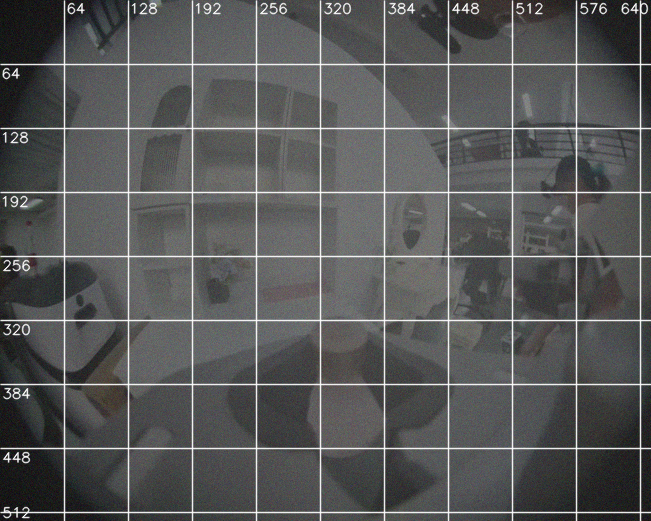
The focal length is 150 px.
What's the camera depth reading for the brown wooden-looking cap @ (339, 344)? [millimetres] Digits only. 90
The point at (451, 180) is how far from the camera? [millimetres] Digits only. 2919
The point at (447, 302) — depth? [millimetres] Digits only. 1652
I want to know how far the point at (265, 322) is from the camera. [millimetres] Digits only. 621
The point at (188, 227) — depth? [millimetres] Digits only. 500
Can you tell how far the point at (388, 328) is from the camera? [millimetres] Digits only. 1619
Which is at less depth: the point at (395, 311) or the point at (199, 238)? point at (199, 238)
